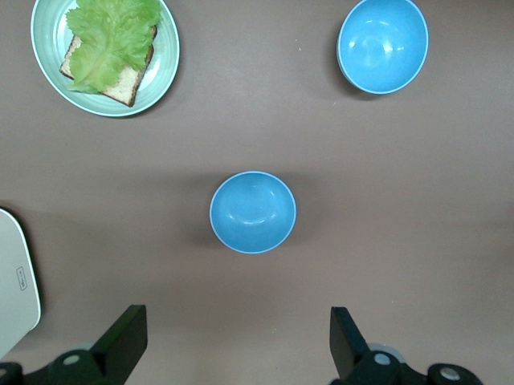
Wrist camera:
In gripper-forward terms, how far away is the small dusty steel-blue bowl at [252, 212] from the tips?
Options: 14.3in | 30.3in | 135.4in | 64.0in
14.3in
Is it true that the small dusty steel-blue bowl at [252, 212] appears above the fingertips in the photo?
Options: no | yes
yes
